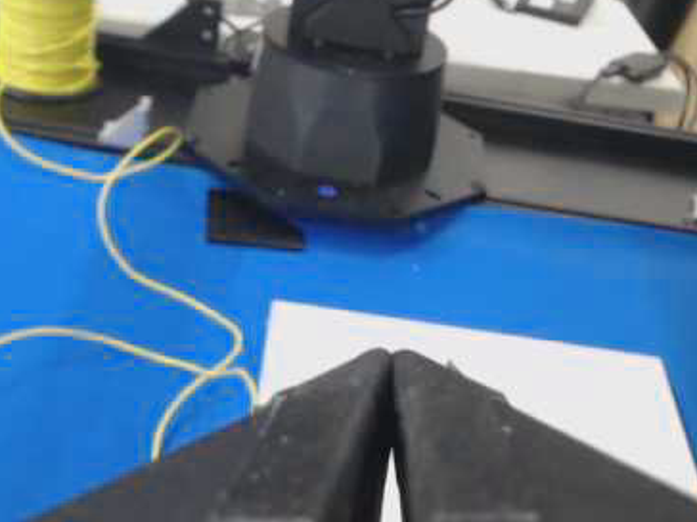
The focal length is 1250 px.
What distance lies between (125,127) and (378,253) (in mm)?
213

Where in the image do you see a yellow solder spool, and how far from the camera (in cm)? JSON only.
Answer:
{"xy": [52, 21], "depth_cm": 85.0}

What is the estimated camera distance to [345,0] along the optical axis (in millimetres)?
711

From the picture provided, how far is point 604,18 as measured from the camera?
1.293 meters

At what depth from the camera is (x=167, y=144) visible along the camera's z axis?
84.1 centimetres

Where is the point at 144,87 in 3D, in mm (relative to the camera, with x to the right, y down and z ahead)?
(-148, -126, 919)

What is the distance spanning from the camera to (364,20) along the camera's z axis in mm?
718

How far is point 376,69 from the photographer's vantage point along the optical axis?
2.415 ft

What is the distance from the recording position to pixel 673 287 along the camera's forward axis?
775 millimetres

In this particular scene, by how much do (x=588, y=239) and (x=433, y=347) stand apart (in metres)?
0.192

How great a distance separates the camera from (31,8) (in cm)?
84.3

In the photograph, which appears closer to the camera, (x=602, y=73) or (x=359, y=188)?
(x=359, y=188)

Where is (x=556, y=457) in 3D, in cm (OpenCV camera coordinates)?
(1.6, 1.5, 9.6)

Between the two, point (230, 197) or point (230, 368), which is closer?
point (230, 368)

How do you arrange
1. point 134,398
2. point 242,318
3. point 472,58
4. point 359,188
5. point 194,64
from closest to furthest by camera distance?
1. point 134,398
2. point 242,318
3. point 359,188
4. point 194,64
5. point 472,58

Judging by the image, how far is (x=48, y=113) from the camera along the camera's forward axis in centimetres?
85.4

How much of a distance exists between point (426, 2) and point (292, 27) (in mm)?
81

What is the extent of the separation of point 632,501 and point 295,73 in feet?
2.188
